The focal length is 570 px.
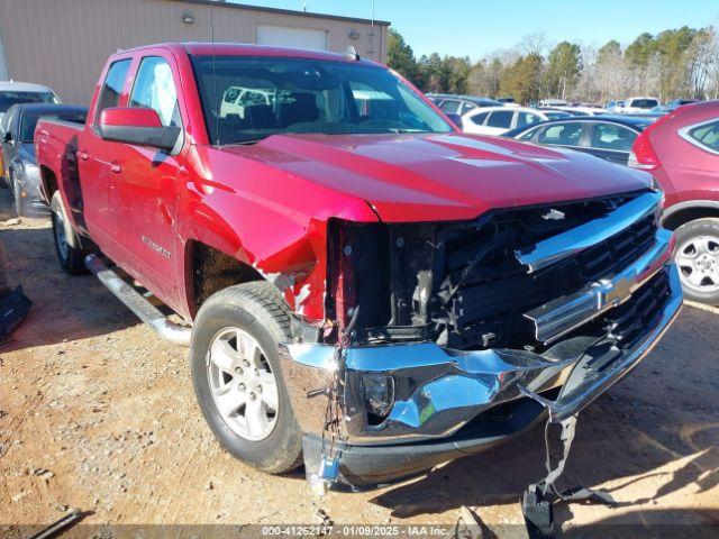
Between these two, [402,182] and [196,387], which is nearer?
[402,182]

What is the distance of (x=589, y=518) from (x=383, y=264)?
1488 millimetres

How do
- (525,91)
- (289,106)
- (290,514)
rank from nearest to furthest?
(290,514) → (289,106) → (525,91)

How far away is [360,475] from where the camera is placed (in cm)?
206

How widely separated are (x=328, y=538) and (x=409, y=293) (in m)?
1.12

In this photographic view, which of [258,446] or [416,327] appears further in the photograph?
[258,446]

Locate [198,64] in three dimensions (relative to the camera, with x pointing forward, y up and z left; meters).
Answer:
(3.23, 1.16, 0.91)

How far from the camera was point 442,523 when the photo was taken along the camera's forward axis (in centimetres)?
248

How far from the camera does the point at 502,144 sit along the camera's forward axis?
310 cm

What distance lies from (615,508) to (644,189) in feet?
4.88

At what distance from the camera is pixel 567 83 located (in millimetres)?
58281

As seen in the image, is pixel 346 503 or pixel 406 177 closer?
pixel 406 177

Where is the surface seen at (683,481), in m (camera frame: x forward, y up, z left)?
(2.77, -1.03, -1.57)

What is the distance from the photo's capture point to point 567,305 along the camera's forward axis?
229cm

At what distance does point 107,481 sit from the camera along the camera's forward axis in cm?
274

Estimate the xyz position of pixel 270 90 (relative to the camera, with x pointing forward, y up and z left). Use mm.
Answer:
(3354, 1052, 525)

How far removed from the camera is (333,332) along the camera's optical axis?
82.0 inches

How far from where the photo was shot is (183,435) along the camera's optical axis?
310 cm

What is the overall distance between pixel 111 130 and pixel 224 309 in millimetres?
1176

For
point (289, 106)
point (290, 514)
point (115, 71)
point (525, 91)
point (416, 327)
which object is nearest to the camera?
point (416, 327)

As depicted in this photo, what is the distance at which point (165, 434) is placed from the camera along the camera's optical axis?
3.10m

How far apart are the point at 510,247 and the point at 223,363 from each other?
4.68 ft

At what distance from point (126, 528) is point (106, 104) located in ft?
10.4
